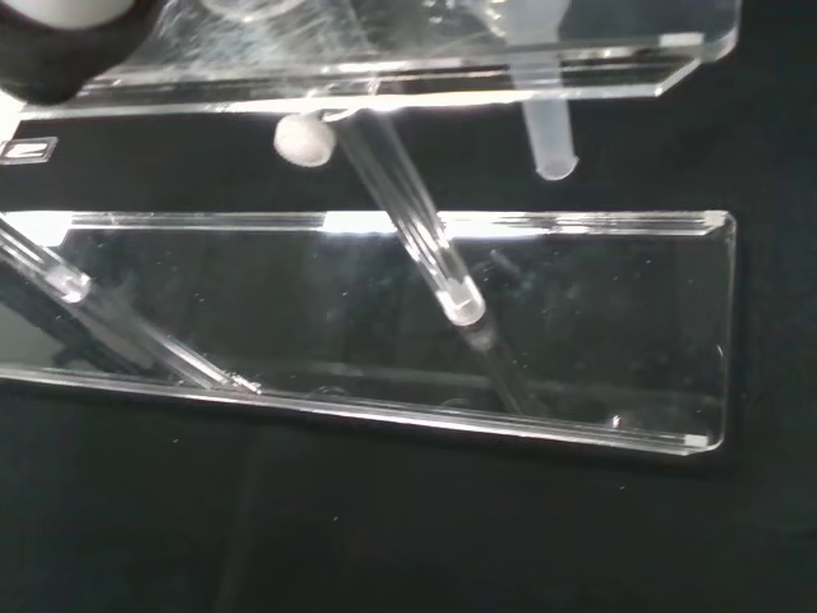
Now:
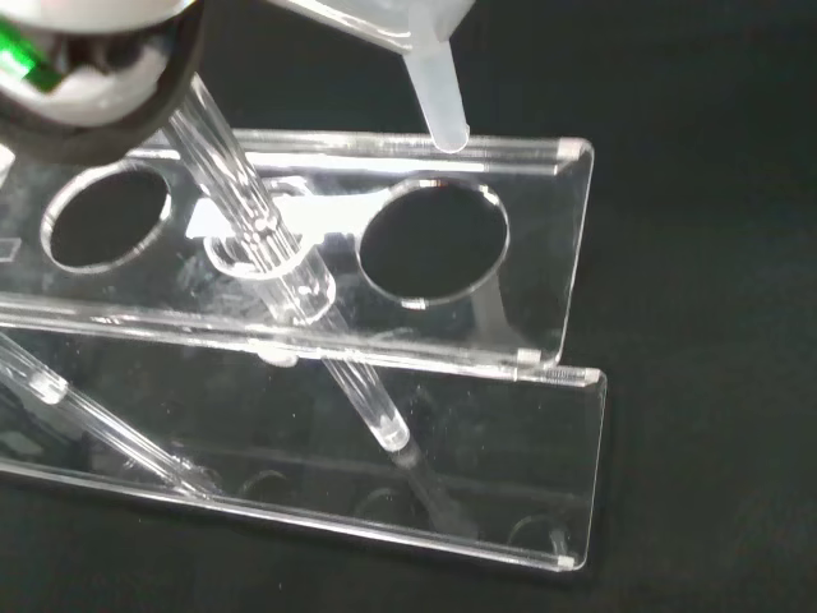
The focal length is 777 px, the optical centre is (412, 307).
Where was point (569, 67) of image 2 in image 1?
out of view
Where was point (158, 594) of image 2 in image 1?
[198, 503]
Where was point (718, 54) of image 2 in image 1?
out of view
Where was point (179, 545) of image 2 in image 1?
[220, 448]
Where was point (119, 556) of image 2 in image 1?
[153, 463]
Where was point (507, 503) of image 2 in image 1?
[612, 377]
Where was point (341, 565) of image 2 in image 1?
[409, 460]
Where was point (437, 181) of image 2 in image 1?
out of view
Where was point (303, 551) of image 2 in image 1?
[363, 446]
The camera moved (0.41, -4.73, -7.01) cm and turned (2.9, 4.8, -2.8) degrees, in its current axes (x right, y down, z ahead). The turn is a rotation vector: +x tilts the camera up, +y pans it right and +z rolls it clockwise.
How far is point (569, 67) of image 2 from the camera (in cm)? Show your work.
Match in image 1: out of view, so can't triangulate
Depth by eye: about 49.8 cm
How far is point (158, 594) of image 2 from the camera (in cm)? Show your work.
Match in image 1: (198, 503)
Lens distortion: small
Corrected for the turn = (198, 503) rotated by (-2.9, -4.8, 2.8) degrees = (112, 539)
Disparity in y = 539 - 594 = -55 px
Pixels from centre = 539 - 307 = 232 px
Depth = (focal length * move down - pixels from centre * move ahead) / disparity = (777 * (-4.73) - 232 * (-7.01)) / (-55) = (-3675.21 - (-1626.32)) / (-55) = -2048.89 / (-55) = 37.3 cm
